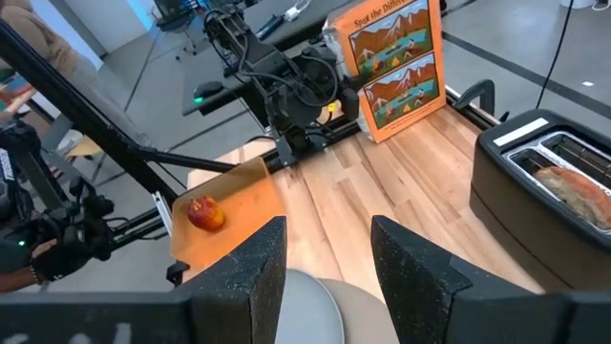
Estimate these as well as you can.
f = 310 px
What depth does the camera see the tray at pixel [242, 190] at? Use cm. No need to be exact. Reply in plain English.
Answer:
The camera sees the tray at pixel [242, 190] at a depth of 80 centimetres.
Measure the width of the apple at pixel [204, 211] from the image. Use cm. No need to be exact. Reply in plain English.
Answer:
The apple at pixel [204, 211] measures 9 centimetres across.
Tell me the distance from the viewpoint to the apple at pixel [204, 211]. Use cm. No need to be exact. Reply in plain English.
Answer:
The camera is separated from the apple at pixel [204, 211] by 70 centimetres.
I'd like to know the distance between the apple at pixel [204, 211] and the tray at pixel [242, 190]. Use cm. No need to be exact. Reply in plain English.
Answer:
Measured point to point, the apple at pixel [204, 211] and the tray at pixel [242, 190] are 13 centimetres apart.
